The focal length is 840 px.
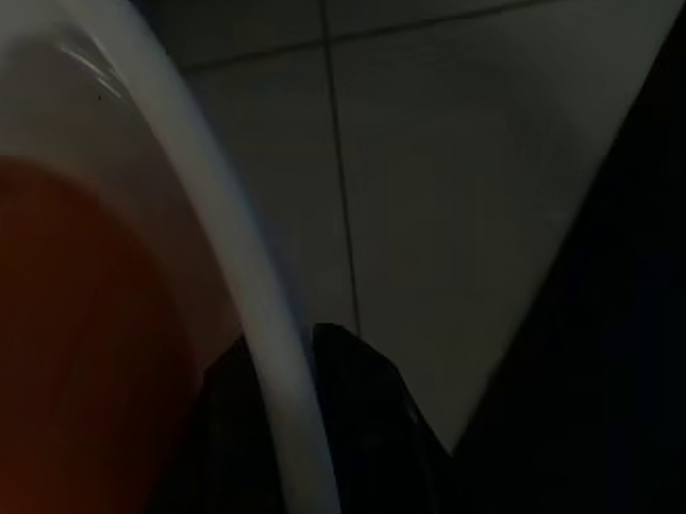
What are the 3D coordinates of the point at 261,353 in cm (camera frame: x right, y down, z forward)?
(-0.7, 0.8, 7.1)

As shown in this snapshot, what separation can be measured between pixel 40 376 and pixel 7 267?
1.4cm

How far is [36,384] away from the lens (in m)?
0.09

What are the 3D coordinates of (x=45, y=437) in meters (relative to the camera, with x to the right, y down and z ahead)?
(-0.032, 0.019, 0.087)

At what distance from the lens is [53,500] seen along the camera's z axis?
8.6cm

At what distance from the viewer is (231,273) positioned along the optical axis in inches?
2.78

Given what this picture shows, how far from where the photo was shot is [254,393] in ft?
0.26

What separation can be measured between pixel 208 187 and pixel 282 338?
0.047ft

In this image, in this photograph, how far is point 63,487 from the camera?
8.7 centimetres

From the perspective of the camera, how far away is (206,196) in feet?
0.23

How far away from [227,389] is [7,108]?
0.219 feet

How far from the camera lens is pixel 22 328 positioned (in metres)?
0.09

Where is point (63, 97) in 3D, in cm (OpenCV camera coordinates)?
(-3.8, -2.2, 11.2)

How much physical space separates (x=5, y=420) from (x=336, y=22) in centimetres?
77.9

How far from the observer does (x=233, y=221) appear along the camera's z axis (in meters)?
0.07

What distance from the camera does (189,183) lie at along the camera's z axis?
0.07 metres
